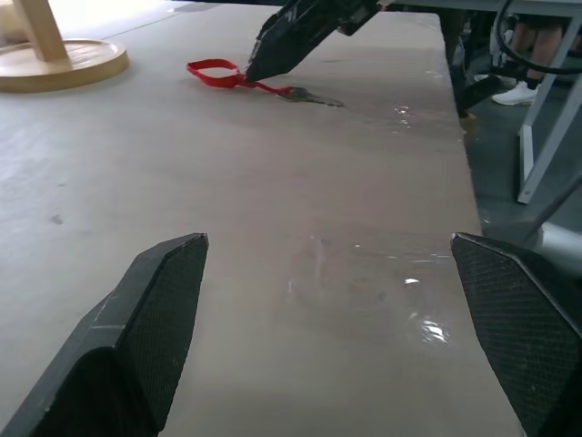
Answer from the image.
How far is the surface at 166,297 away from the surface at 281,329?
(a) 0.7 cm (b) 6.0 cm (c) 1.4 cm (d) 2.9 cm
(b)
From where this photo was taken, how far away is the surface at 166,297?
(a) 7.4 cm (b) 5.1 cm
(a)
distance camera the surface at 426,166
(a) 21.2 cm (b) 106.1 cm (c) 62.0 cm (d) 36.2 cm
(a)
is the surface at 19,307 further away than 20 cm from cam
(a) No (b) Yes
(a)
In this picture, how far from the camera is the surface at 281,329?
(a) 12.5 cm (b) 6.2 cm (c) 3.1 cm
(a)
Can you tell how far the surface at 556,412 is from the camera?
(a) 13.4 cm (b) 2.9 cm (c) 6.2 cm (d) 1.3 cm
(c)
